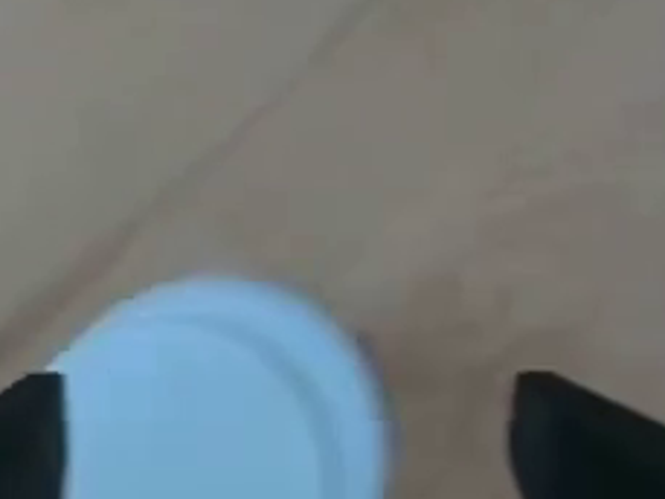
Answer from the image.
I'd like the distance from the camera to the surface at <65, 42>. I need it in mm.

about 275 millimeters

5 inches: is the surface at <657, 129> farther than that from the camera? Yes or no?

yes

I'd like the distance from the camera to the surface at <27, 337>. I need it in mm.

about 272 millimeters

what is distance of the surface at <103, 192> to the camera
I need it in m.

about 0.273 meters

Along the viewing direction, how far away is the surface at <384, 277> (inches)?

about 10.5 inches

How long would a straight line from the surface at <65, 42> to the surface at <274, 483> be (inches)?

about 6.9 inches

